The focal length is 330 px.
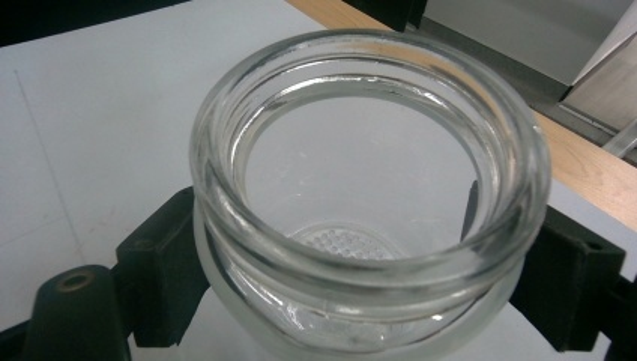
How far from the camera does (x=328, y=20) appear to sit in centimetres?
41.5

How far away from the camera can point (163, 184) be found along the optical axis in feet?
0.76

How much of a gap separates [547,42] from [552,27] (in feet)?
0.19

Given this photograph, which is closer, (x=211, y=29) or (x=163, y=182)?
(x=163, y=182)

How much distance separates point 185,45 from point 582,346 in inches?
14.91

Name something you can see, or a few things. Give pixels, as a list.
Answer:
- empty clear glass jar (368, 197)

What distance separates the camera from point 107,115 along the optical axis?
0.892 feet

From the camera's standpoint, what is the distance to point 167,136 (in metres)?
0.26

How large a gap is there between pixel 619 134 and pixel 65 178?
1.52 metres

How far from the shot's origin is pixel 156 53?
0.33m

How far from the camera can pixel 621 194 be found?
26.1 cm

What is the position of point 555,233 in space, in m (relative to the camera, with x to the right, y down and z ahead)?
(0.052, 0.012, 0.072)

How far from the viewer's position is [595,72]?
1.44 metres

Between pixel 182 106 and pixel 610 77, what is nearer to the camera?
pixel 182 106

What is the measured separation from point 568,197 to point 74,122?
15.23 inches

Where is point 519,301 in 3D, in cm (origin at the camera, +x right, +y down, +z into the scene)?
(5.2, 3.1, 8.4)

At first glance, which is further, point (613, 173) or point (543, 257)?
point (613, 173)

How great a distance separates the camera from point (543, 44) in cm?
138.2
